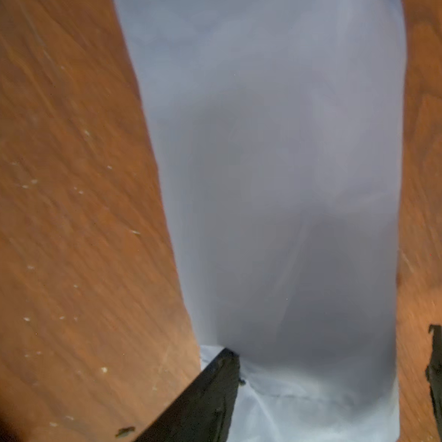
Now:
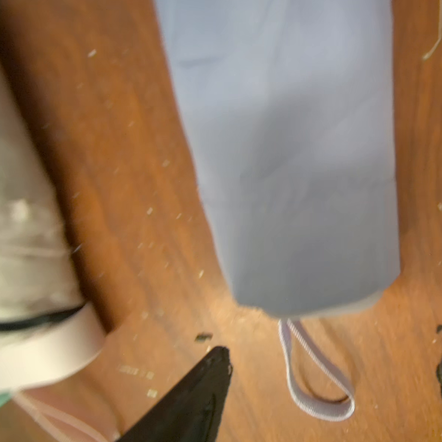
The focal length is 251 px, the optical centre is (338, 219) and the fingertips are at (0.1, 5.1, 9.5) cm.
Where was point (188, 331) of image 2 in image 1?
[107, 428]
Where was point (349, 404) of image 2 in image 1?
out of view
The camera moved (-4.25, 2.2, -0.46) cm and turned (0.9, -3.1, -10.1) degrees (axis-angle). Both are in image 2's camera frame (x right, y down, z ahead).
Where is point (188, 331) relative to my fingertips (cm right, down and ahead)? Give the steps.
In image 1: (107, 428)
Lens distortion: small
With the camera's turn undone = (107, 428) rotated by (-0.9, 3.1, 10.1) degrees = (97, 383)
Disparity in x = 97 - 188 = -91 px
Pixels from centre = 97 - 338 = -241 px
Depth = (focal length × move right - pixels from centre × move ahead) / disparity = (251 × (-4.25) - (-241) × (-0.46)) / (-91) = (-1066.75 - 110.86) / (-91) = -1177.61 / (-91) = 12.9 cm
Right of the camera ≈ -7.7 cm
Down from the camera ≈ 5.4 cm
Offset = (right, down, depth) - fingertips = (-7.7, 5.4, 12.9) - (0.1, 5.1, 9.5) = (-7.8, 0.3, 3.4) cm
Between the fingers? no
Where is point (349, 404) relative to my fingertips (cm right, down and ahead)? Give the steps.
In image 1: out of view, so can't triangulate
Estimated depth ≈ 14.1 cm
Right of the camera ≈ 0.6 cm
Down from the camera ≈ 9.7 cm
Offset = (right, down, depth) - fingertips = (0.6, 9.7, 14.1) - (0.1, 5.1, 9.5) = (0.5, 4.6, 4.6) cm
Between the fingers? no
